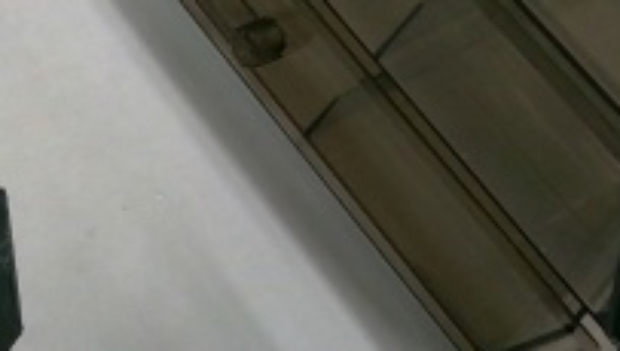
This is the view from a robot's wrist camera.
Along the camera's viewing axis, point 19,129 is one hundred forty-four millimetres out.
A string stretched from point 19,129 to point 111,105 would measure twenty-three millimetres.
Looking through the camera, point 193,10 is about one hundred eighty-one millimetres away.
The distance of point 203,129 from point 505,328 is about eighty-six millimetres.
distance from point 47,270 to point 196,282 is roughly thirty-two millimetres
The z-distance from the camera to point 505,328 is one hundred fifty-seven millimetres.
